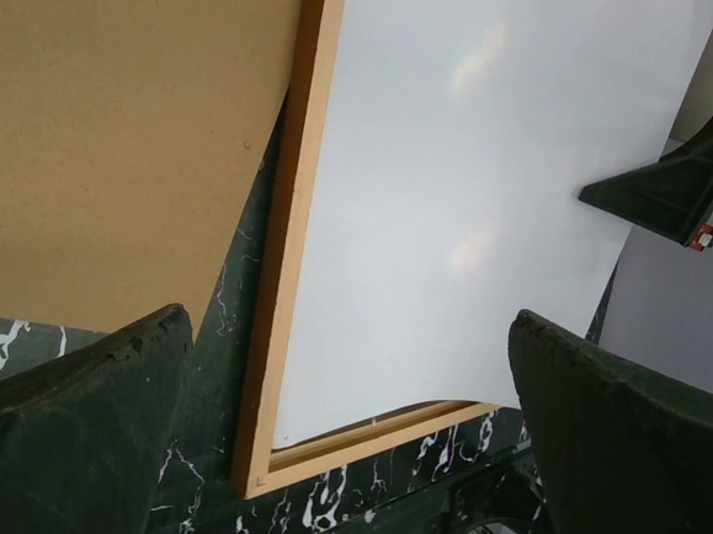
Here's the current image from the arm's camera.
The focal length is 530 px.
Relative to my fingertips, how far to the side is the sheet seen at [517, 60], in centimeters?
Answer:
11.8cm right
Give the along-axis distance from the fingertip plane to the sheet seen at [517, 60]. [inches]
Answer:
Approximately 10.6in
